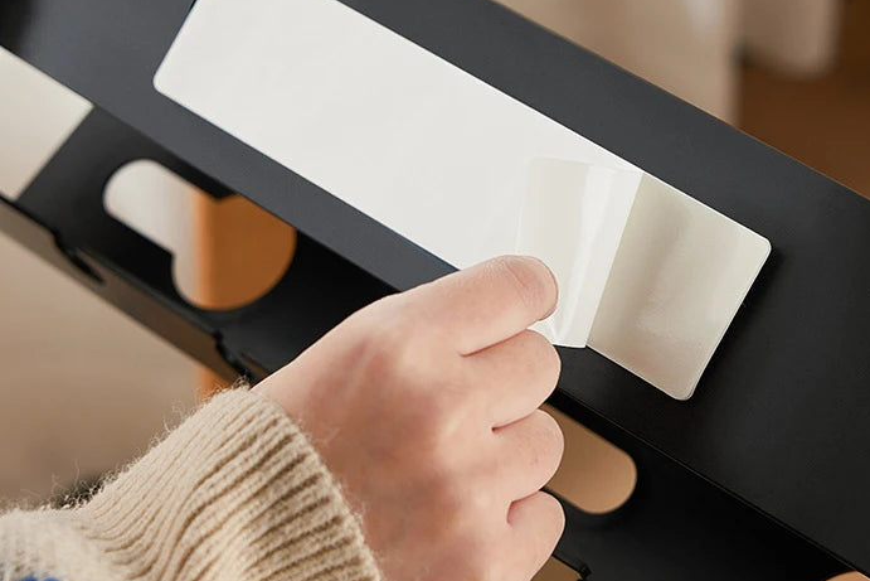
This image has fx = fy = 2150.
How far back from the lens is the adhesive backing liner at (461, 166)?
Roughly 52.2 cm
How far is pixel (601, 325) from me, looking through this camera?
Roughly 51.2 cm
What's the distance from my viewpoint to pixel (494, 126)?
Roughly 52.1 cm
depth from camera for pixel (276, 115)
Roughly 53.5 cm
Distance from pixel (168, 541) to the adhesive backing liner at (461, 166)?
Roughly 11.2 cm
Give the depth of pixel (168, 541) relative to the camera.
Roughly 49.4 cm
